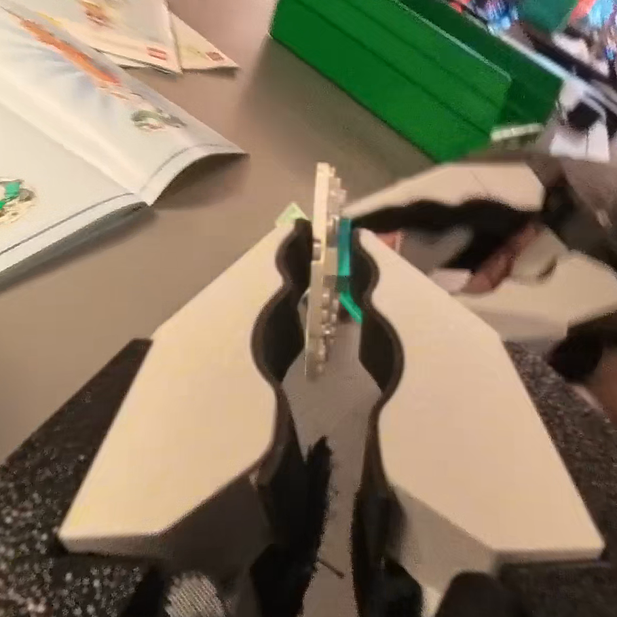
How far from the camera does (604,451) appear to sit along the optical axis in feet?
0.246

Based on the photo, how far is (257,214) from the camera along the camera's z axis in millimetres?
333

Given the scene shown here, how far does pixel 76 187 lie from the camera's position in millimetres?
262

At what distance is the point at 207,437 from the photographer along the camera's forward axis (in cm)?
7.8

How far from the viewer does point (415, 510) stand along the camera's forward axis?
6.9cm

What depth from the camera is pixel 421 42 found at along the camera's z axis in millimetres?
495

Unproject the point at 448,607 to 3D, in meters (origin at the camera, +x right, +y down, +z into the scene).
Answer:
(0.015, 0.031, 0.058)

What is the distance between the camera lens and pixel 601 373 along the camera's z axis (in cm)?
25.8

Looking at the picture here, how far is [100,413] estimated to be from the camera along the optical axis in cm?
8.3

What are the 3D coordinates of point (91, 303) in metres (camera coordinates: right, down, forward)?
(-0.089, -0.003, 0.231)

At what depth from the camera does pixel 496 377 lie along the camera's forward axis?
0.087m
